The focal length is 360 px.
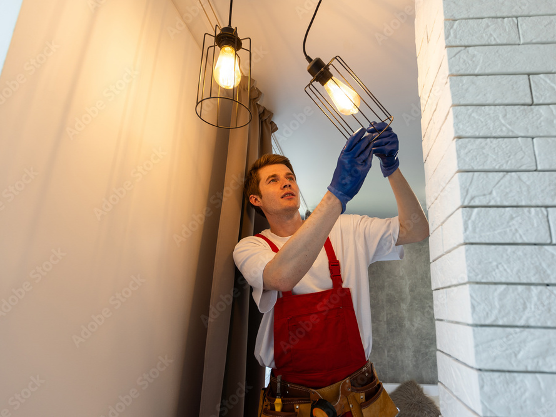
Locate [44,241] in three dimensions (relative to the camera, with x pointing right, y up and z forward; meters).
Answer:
(-0.50, -0.07, 0.76)

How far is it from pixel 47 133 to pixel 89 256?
0.32 meters

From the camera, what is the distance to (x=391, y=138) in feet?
3.62

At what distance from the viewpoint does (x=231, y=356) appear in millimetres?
1546

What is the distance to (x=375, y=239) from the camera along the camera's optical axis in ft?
4.72

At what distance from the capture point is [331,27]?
1610 mm

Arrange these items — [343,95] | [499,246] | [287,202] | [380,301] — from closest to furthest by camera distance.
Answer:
[499,246]
[343,95]
[287,202]
[380,301]

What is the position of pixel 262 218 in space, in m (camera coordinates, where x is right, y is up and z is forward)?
(-0.09, -0.06, 2.07)

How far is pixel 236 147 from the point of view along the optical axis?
1749mm

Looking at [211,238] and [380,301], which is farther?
[380,301]

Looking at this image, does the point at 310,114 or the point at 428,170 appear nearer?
the point at 428,170

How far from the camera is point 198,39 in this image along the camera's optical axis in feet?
5.40

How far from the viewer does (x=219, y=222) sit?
5.53 ft

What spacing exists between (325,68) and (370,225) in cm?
64

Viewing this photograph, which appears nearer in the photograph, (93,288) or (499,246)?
(499,246)

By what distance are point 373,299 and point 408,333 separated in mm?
589

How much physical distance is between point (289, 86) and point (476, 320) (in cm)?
174

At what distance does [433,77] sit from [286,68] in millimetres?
1263

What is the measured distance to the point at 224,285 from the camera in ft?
4.82

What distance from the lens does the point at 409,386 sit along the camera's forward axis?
2.73m

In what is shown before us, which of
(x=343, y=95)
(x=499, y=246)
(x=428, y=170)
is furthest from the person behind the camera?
(x=343, y=95)

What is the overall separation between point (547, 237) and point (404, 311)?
4.50 meters

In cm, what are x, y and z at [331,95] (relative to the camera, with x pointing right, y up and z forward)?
(17, 36, 117)
